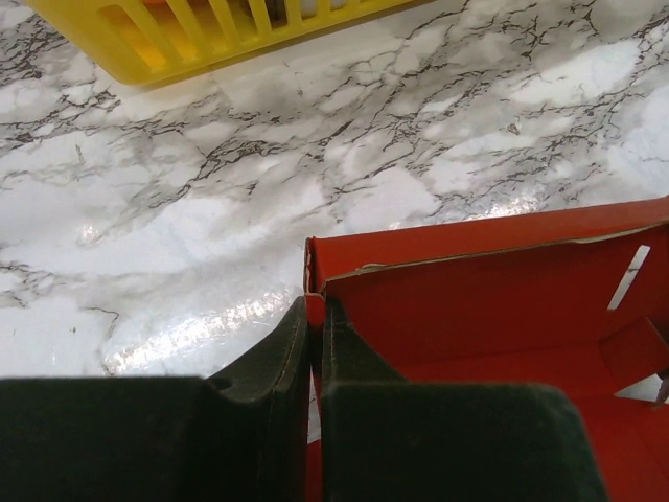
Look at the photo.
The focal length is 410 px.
Operator: What is the range offset of the spot at 295,157 behind the spot at 460,311?
A. 3 centimeters B. 2 centimeters
Robot: A. 3 centimeters
Operator: From where this photo was taken, how far away is the spot at 532,142?
A. 67 centimeters B. 37 centimeters C. 20 centimeters
Robot: C. 20 centimeters
Operator: Quick check: how far is the spot at 460,311 from the spot at 532,142?
A. 3 centimeters B. 10 centimeters C. 5 centimeters D. 7 centimeters
Robot: B. 10 centimeters
Operator: For this image, determine the depth of the spot at 295,149.
A. 38 centimeters B. 20 centimeters C. 10 centimeters D. 5 centimeters
Robot: B. 20 centimeters
Operator: Given the spot at 516,39 and the spot at 163,351, return the one farther from the camera.
A. the spot at 516,39 B. the spot at 163,351
Robot: A. the spot at 516,39
Operator: Estimate the camera's range to the spot at 506,73.
A. 73 centimeters B. 39 centimeters C. 21 centimeters D. 136 centimeters
Robot: C. 21 centimeters
